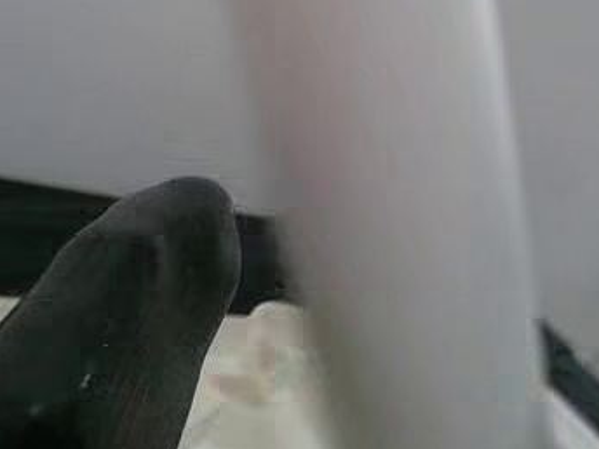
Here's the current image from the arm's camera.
From the lens, point (x=187, y=225) is about 3 inches away.
From the viewpoint of this photo, point (x=192, y=364) is 4 inches away.
Of point (x=213, y=281) and point (x=63, y=279), the one farther from the camera is point (x=213, y=281).
From the lens, point (x=159, y=288) is about 3 inches away.
